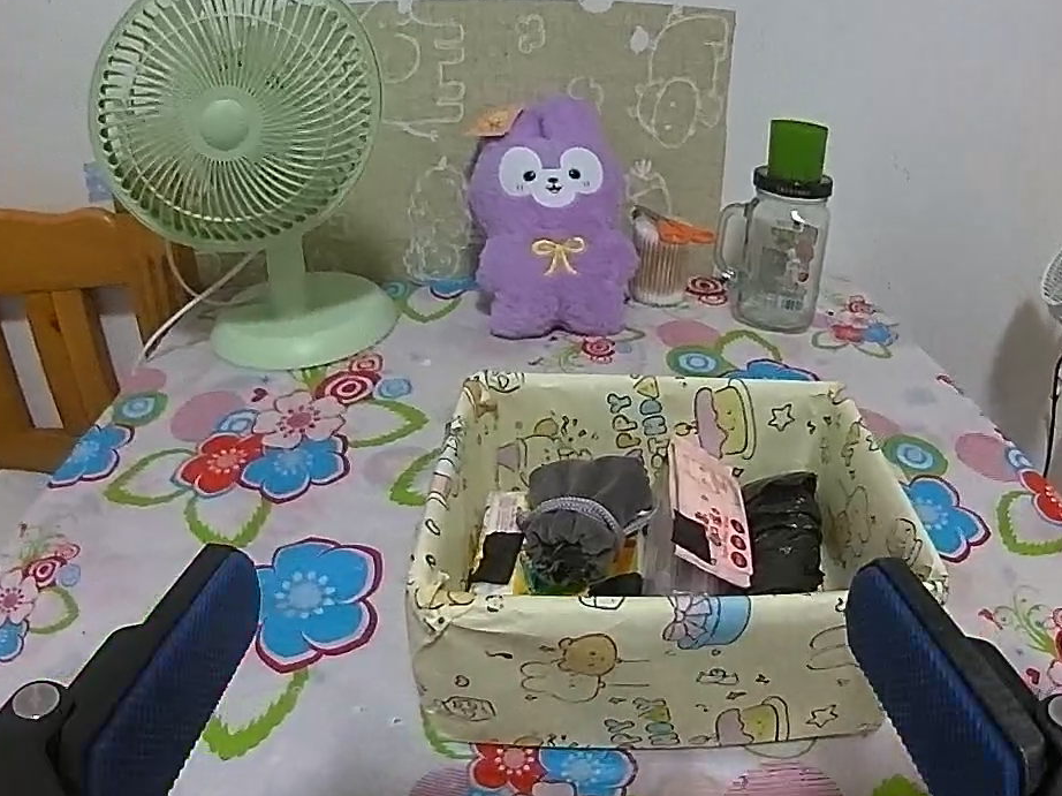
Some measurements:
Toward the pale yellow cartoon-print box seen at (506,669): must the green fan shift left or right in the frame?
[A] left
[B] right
B
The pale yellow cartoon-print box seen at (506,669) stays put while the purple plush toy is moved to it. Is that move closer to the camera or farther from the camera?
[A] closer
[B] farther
A
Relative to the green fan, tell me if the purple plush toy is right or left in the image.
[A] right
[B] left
A
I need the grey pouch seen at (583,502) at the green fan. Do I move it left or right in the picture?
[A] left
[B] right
A
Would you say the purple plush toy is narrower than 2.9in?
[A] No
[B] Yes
A
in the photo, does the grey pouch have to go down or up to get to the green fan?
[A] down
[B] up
B
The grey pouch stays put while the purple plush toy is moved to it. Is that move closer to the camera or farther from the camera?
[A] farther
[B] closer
B
